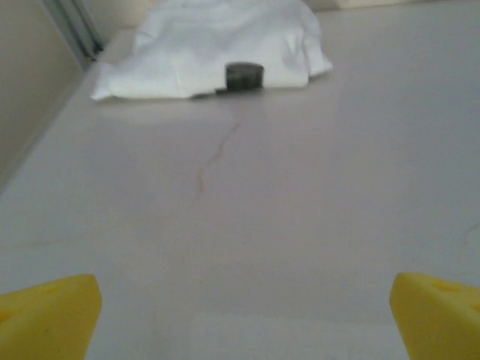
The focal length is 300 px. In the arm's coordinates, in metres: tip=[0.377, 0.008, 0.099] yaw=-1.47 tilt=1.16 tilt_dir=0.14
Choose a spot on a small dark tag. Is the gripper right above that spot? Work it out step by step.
Small dark tag: at (245, 75)
Spot straight below the gripper: (261, 348)
Gap right in the picture: about -0.001 m
Gap up in the picture: about 0.224 m
Picture right, in the arm's axes = (cos(yaw), sin(yaw)) = (cos(-1.47), sin(-1.47)) = (0.101, -0.995)
Picture up, in the arm's axes = (-sin(yaw), cos(yaw)) = (0.995, 0.101)
Move = gap right * picture right + gap up * picture up = -0.001 * (0.101, -0.995) + 0.224 * (0.995, 0.101) = (0.223, 0.024) m
New position = tip + move = (0.377, 0.008) + (0.223, 0.024) = (0.600, 0.032) m
Distance to move = sqrt(0.223^2 + 0.024^2) = 0.224 m
Lined up (within 0.02 m)? 0.224 >= 0.02, so no
